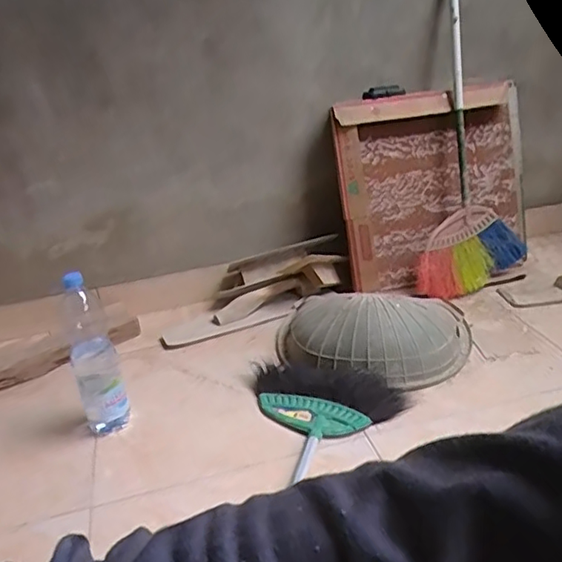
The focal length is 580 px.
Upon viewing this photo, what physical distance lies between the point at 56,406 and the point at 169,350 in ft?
0.907

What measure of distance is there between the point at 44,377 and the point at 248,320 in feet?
1.637

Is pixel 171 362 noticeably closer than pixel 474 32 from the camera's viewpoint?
Yes

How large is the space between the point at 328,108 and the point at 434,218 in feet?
1.392

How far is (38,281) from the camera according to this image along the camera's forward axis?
1.477m

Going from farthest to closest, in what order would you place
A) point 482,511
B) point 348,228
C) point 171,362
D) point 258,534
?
1. point 348,228
2. point 171,362
3. point 258,534
4. point 482,511

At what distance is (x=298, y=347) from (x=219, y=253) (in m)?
0.613

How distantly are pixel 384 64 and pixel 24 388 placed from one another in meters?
1.228

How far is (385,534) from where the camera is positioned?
0.511 feet

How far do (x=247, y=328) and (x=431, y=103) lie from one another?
31.13 inches

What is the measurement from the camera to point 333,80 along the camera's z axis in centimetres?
151.6

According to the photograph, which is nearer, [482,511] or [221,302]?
[482,511]

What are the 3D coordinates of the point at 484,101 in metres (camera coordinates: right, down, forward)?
(0.563, -0.497, 1.596)

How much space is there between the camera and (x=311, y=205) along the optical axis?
5.766 ft

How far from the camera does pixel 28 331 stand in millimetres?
1519

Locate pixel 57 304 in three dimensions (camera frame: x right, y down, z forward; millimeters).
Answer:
(-583, 61, 1504)

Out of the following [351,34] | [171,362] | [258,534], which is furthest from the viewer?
[351,34]

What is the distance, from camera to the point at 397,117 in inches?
61.31

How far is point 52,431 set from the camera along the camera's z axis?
113.8 centimetres

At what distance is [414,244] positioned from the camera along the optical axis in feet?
5.241

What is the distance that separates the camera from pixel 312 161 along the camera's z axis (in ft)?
5.430

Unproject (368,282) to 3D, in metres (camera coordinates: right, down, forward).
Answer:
(0.236, 0.005, 1.563)

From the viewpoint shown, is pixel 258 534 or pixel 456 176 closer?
pixel 258 534
